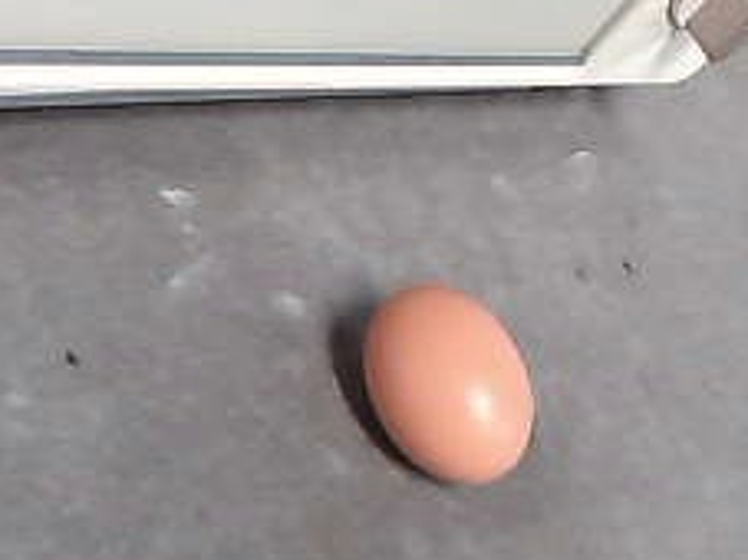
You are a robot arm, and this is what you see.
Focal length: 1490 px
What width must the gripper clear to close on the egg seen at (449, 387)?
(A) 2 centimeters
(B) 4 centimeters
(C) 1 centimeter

B

